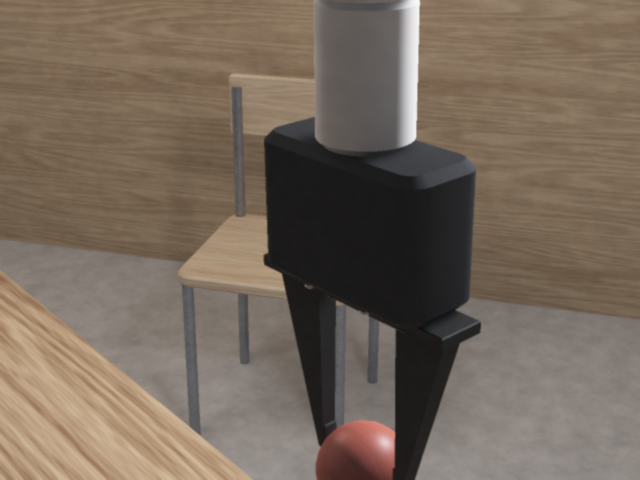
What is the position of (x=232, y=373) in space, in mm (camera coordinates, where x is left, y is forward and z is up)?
(249, 2928, -380)

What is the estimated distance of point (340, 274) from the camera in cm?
41.8

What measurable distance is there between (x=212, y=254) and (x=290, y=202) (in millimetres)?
2150

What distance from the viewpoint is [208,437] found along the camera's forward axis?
2.637 m

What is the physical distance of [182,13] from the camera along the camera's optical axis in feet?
10.702

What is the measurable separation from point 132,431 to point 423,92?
2.200m

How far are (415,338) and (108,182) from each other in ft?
10.731

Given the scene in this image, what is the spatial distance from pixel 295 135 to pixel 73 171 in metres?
3.291

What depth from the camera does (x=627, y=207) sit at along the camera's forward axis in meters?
3.112

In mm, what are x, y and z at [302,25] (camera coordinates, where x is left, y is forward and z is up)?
(54, 3170, 661)

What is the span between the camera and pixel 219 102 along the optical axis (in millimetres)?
3346

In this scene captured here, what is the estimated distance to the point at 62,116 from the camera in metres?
3.527

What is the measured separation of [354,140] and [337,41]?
0.038 meters

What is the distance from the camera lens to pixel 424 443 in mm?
445

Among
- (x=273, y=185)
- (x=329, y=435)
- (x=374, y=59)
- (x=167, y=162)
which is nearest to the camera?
(x=374, y=59)

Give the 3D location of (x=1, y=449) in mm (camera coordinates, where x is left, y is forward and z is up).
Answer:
(335, 1082, -220)

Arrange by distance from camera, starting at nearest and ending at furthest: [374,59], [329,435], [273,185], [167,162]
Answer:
1. [374,59]
2. [273,185]
3. [329,435]
4. [167,162]

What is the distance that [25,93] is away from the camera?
353.1 cm

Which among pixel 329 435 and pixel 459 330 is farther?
pixel 329 435

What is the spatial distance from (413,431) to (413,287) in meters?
0.077

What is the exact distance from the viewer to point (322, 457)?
1.546 feet

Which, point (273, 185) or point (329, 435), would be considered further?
point (329, 435)

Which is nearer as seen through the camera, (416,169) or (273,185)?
(416,169)
